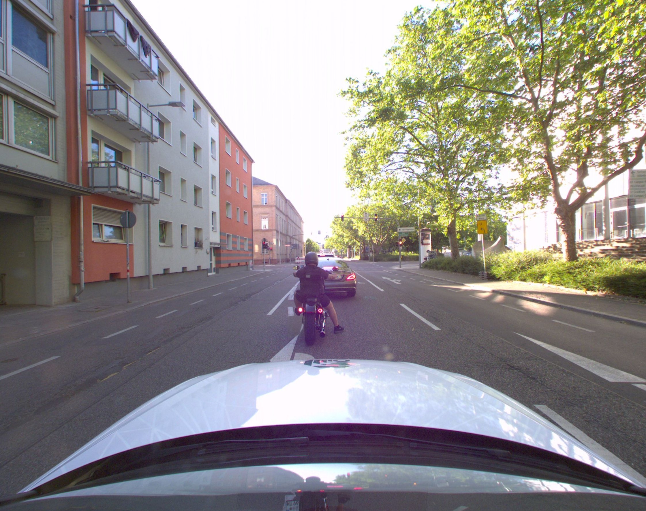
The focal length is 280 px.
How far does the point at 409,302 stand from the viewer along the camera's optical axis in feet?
29.1

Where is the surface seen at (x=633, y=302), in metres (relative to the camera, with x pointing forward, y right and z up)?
(7.75, 8.58, -1.27)

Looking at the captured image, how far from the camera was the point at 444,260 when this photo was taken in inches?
898

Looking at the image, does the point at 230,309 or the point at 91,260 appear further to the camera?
the point at 91,260

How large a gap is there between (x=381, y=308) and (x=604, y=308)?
5773mm

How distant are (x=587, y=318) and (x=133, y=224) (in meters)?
13.4

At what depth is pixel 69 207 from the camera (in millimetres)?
9443

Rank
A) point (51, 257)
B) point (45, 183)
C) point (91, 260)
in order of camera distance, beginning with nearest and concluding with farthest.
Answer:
point (45, 183) → point (51, 257) → point (91, 260)

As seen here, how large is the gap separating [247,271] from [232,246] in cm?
408

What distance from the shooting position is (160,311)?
328 inches

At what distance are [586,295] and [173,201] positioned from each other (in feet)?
60.8

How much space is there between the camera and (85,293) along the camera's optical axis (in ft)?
33.0

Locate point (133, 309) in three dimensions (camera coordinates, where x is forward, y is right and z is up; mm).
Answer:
(8982, -6089, -1717)

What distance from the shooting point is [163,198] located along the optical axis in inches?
575

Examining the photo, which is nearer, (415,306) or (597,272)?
(415,306)

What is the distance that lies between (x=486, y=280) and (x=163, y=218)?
17.0 metres

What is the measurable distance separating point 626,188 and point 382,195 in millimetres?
17594

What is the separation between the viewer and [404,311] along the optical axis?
24.3 feet

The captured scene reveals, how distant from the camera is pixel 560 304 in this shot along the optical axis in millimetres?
8181

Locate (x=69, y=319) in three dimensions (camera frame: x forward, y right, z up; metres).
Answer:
(7.44, -6.75, -1.66)

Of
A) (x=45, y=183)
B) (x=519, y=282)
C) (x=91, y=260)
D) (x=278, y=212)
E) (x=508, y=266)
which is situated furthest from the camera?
(x=278, y=212)

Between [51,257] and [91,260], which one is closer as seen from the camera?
[51,257]

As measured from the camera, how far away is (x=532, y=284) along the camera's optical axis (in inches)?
465
